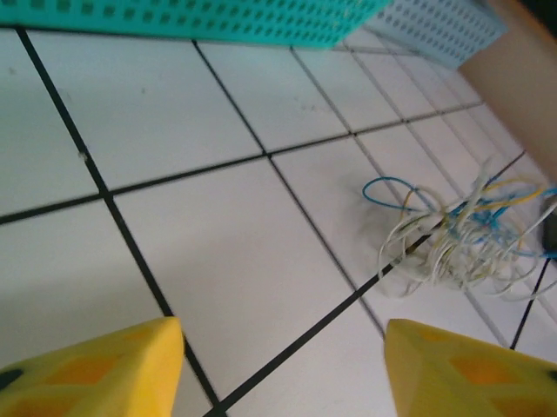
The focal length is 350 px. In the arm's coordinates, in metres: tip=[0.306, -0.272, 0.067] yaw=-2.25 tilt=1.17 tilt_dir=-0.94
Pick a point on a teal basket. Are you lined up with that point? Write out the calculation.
Teal basket: at (279, 22)
Going straight down, the gripper lands at: (204, 373)
Gap right in the image ~ 0.011 m
Gap up in the image ~ 0.230 m
Image right, in the arm's axes = (cos(yaw), sin(yaw)) = (cos(-2.25), sin(-2.25)) = (-0.628, -0.778)
Image up, in the arm's axes = (-sin(yaw), cos(yaw)) = (0.778, -0.628)
Move = gap right * image right + gap up * image up = 0.011 * (-0.628, -0.778) + 0.230 * (0.778, -0.628) = (0.172, -0.153) m
New position = tip + move = (0.306, -0.272) + (0.172, -0.153) = (0.478, -0.425) m
Distance to move = sqrt(0.172**2 + (-0.153)**2) = 0.230 m
Lined up (within 0.02 m)? 0.230 >= 0.02, so no
